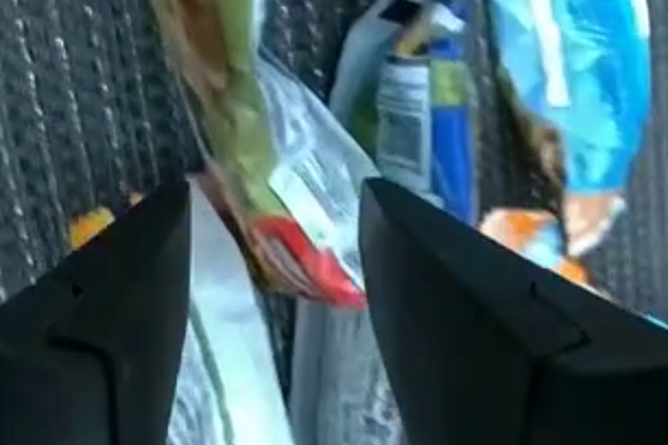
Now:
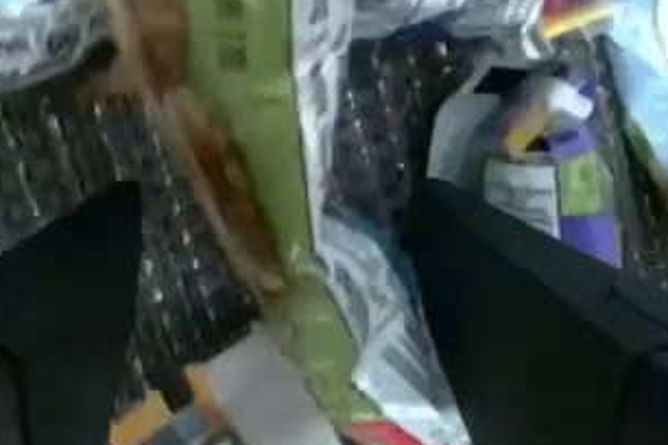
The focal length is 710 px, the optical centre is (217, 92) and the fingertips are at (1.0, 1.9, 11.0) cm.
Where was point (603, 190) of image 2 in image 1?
[466, 94]
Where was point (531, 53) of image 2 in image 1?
out of view
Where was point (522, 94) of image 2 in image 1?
[415, 20]
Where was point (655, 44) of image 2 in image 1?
[525, 6]
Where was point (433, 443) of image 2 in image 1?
[321, 244]
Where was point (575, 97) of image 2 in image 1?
[450, 15]
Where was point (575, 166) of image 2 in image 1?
[445, 68]
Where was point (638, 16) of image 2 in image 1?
out of view
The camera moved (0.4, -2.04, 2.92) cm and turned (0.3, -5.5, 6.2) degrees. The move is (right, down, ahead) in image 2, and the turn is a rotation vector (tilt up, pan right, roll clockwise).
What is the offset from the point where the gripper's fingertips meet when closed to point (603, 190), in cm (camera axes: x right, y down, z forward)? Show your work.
Match in image 1: (466, 94)
Lens distortion: small
With the camera's turn undone = (466, 94) rotated by (-0.3, 5.5, -6.2) degrees = (544, 66)
Shift in y = 66 - 190 = -124 px
Pixels from centre = 66 - 92 = -26 px
Depth = (focal length · move down - pixels from centre · move ahead) / shift = (710 · (-2.04) - (-26) · 2.92) / (-124) = (-1448.4 - (-75.92)) / (-124) = -1372.48 / (-124) = 11.1 cm
Right of the camera = (x - centre x) · depth / focal length = (603 - 217) · 11.1 / 710 = 6.0 cm
Down from the camera = (y - centre y) · depth / focal length = (190 - 92) · 11.1 / 710 = 1.5 cm
From the fingertips = (right, down, depth) - fingertips = (6.0, 1.5, 11.1) - (1.0, 1.9, 11.0) = (5.0, -0.4, 0.1) cm
Between the fingers? no
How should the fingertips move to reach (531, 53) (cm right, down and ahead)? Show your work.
Match in image 1: out of view, so can't triangulate
Estimated depth ≈ 10.7 cm
Right of the camera = (x - centre x) · depth / focal length = (531 - 217) · 10.7 / 710 = 4.7 cm
Down from the camera = (y - centre y) · depth / focal length = (53 - 92) · 10.7 / 710 = -0.6 cm
From the fingertips = (right, down, depth) - fingertips = (4.7, -0.6, 10.7) - (1.0, 1.9, 11.0) = (3.7, -2.5, -0.3) cm
Between the fingers? no
